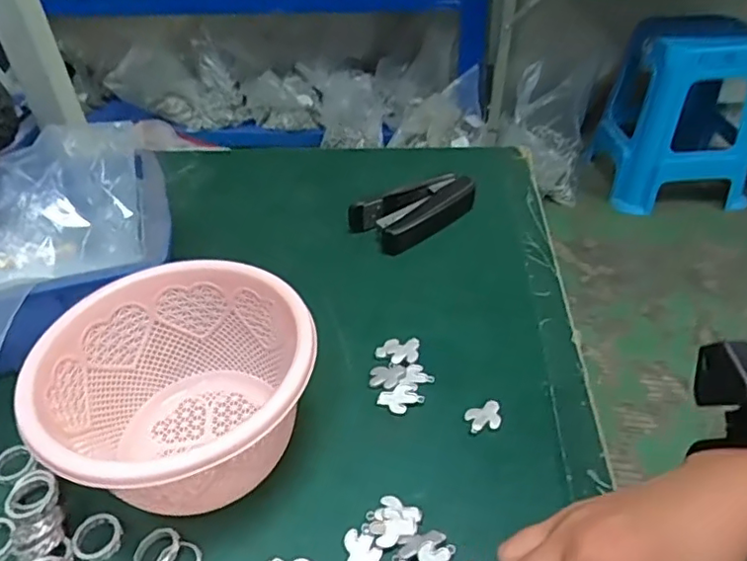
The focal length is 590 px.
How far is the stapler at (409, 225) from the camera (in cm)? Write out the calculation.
Endpoints: (349, 231), (475, 189)
True span ≈ 12.2 cm
Span in pixels = √((475 − 349)² + (231 − 189)²) = 133 px
Distance from the camera = focal length × true span ÷ span in pixels = 590 × 12.2 ÷ 133 = 54.1 cm
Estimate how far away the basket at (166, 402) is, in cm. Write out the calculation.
Endpoints: (15, 387), (306, 387)
True span ≈ 16.7 cm
Span in pixels = 306 − 15 = 291 px
Distance from the camera = focal length × true span ÷ span in pixels = 590 × 16.7 ÷ 291 = 33.9 cm
